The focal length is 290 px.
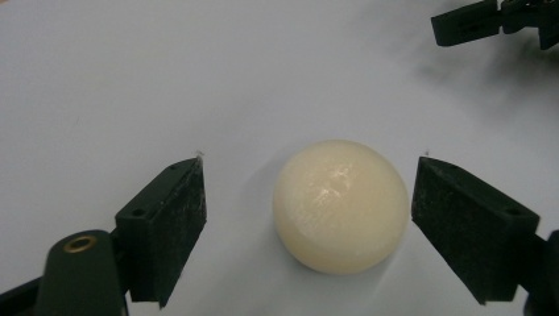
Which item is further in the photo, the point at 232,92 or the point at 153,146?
the point at 232,92

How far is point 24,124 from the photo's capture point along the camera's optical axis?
200mm

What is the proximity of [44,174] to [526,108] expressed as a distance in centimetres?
34.2

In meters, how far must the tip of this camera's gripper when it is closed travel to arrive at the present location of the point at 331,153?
0.040

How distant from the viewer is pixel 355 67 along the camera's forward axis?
236 mm

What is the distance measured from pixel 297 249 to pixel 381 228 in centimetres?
4.0

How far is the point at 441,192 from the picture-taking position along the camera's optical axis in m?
0.085

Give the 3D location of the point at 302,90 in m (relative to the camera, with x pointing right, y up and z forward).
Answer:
(0.018, 0.052, 0.220)

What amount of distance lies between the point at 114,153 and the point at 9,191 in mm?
61

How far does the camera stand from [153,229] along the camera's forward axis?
0.217 feet

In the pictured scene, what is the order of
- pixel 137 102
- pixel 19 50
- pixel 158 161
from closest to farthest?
pixel 158 161
pixel 137 102
pixel 19 50

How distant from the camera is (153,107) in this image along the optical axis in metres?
0.209

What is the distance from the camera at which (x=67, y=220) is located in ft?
0.533

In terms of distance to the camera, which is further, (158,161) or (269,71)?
(269,71)

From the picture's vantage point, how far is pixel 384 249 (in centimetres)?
12.9

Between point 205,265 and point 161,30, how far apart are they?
0.214 m

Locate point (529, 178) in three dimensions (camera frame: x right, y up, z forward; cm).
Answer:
(16.1, -1.3, 18.3)

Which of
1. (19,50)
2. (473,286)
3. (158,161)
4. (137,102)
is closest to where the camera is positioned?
(473,286)

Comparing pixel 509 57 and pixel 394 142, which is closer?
pixel 394 142

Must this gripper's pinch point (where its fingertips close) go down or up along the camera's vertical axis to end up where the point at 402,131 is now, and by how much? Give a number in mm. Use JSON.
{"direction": "up", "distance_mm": 27}

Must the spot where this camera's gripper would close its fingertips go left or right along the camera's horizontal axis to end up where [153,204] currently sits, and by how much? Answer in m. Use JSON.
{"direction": "left", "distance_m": 0.040}

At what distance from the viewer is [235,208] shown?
167 millimetres

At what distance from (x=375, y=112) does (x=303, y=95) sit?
0.054 meters

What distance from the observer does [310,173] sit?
143 millimetres

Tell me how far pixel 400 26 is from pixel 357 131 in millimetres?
138

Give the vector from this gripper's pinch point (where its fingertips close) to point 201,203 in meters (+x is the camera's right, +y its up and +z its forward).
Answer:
(-0.035, -0.007, -0.020)

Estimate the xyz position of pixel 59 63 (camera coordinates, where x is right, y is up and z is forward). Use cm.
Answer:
(-18.1, 7.8, 23.4)
